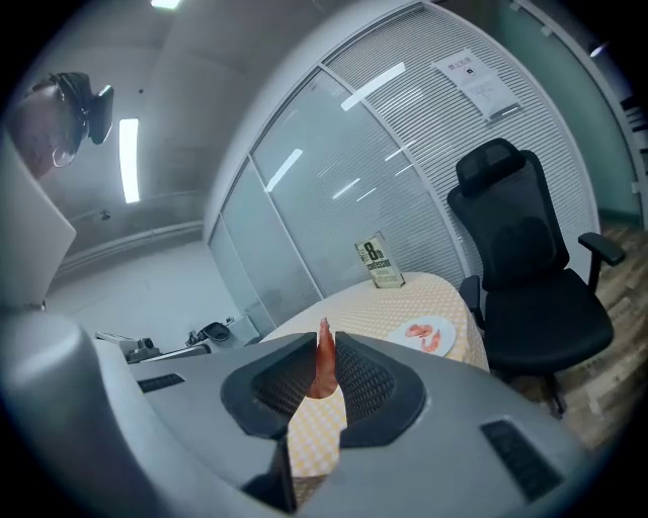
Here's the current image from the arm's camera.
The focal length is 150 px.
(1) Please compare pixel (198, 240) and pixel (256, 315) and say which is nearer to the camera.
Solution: Pixel (256, 315)
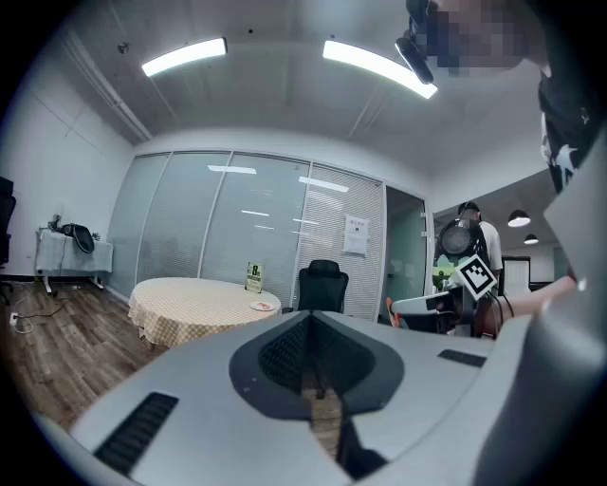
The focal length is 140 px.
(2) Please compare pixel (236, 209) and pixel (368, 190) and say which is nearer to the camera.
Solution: Pixel (236, 209)
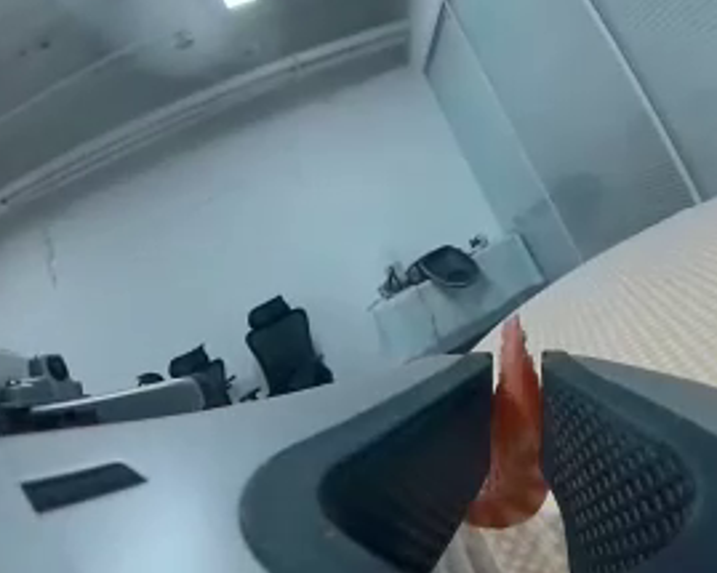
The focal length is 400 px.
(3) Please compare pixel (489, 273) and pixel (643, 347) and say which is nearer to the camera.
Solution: Pixel (643, 347)
